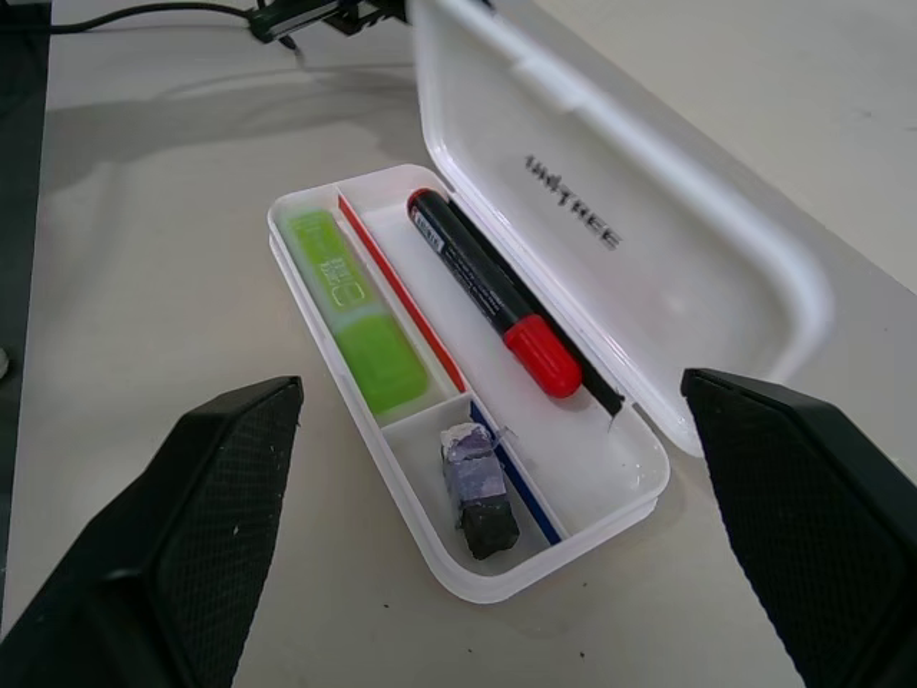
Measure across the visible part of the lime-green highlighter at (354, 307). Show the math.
Real size ≈ 2.6 cm
Edge pixels: (325, 323), (379, 295)
Size in pixels = sqrt((379 - 325)^2 + (323 - 295)^2) = 61 px
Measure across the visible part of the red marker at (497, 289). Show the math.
Real size ≈ 1.6 cm
Edge pixels: (478, 305), (508, 281)
Size in pixels = sqrt((508 - 478)^2 + (305 - 281)^2) = 38 px
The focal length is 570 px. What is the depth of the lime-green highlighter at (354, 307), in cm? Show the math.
Depth = focal length * real size / size in pixels = 570 * 2.6 / 61 = 24.3 cm
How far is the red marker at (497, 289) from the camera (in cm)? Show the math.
Depth = focal length * real size / size in pixels = 570 * 1.6 / 38 = 24.0 cm
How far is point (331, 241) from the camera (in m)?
0.262
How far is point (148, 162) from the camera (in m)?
0.317
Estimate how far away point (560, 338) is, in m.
0.227
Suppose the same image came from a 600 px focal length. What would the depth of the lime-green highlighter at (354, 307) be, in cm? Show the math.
Depth = focal length * real size / size in pixels = 600 * 2.6 / 61 = 25.6 cm
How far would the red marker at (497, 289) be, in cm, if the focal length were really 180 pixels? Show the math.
Depth = focal length * real size / size in pixels = 180 * 1.6 / 38 = 7.6 cm
